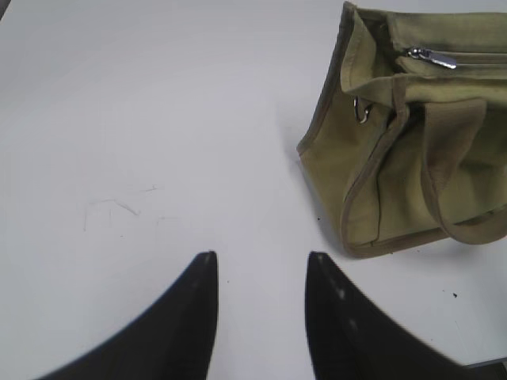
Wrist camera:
For the arm to point straight at the zipper @ 449,59, its up/down shift in the gripper's own frame is 2.0 inches up.
The bag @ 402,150 is located 9.5 inches from the end effector's fingertips.
In the photo, the zipper @ 449,59 is found to the right of the gripper.
For the fingertips to be even with the zipper @ 449,59, the arm must advance 8.7 inches.
